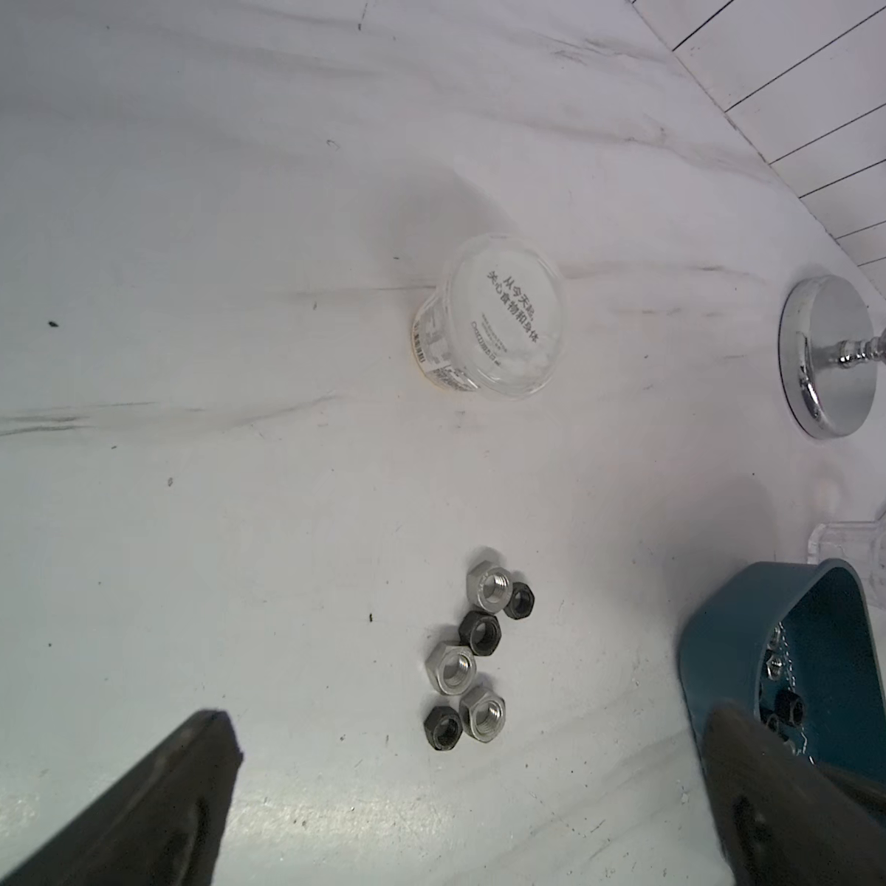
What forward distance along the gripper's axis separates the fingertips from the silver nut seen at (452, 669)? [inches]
about 5.1 inches
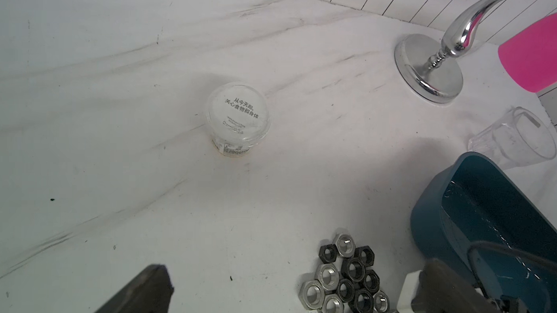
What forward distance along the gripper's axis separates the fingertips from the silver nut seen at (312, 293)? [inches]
about 4.4 inches
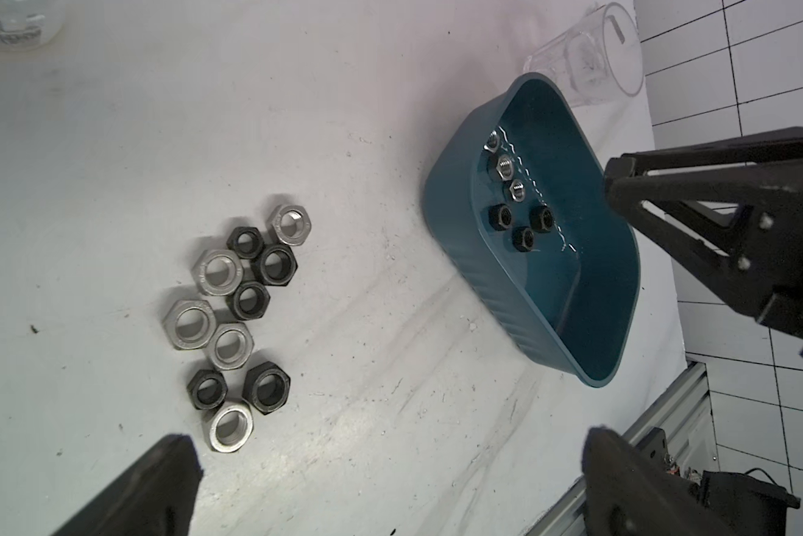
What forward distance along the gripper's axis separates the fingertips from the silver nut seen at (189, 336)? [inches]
about 4.2 inches
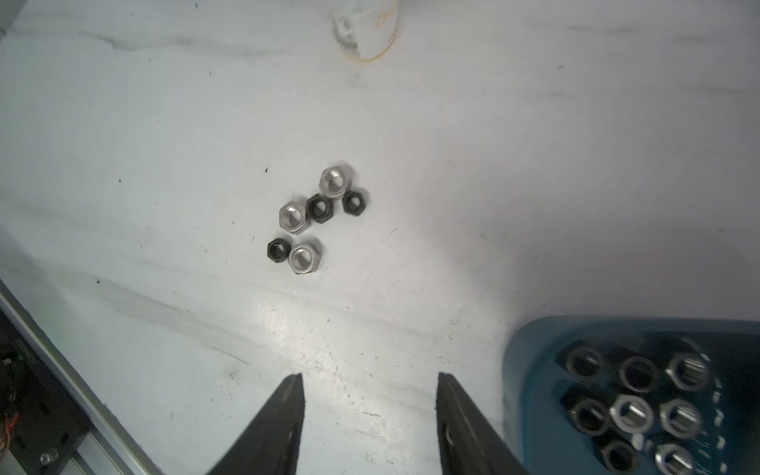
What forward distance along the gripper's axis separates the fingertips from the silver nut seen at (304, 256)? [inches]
about 5.2 inches
